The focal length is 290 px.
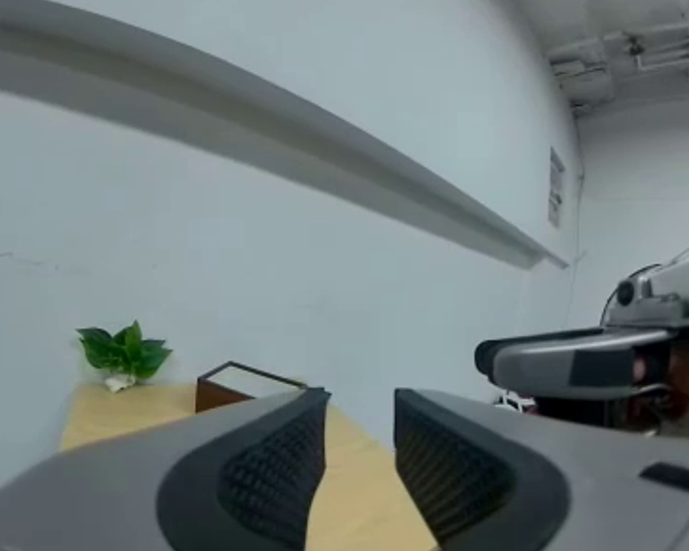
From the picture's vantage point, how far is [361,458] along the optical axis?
1.815ft

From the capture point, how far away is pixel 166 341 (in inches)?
26.25

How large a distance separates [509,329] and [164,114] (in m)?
2.179

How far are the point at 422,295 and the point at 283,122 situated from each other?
0.865 m

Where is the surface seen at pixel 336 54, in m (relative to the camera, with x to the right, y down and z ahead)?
(-0.030, -0.603, 0.653)

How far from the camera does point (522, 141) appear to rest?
140.2cm

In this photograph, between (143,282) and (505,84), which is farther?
(505,84)

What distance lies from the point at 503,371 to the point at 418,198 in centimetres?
106.0

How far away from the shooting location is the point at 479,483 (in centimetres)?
5.9

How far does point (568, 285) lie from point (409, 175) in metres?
2.415

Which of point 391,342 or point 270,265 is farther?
point 391,342

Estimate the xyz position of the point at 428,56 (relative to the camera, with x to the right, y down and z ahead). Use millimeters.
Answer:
(305, -823, 867)

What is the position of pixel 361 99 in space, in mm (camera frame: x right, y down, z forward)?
(43, -495, 718)

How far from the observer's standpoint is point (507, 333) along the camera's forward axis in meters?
1.812

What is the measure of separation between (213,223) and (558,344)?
74.5 centimetres

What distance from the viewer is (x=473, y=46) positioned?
1054 millimetres

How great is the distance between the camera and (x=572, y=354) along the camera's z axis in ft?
0.401

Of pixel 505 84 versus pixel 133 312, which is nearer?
pixel 133 312

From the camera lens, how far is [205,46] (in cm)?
46.7

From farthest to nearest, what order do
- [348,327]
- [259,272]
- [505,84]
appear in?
1. [505,84]
2. [348,327]
3. [259,272]

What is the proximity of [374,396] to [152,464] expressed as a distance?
115.2 centimetres

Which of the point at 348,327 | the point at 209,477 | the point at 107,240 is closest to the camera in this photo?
the point at 209,477

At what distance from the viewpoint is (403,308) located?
1.144 metres
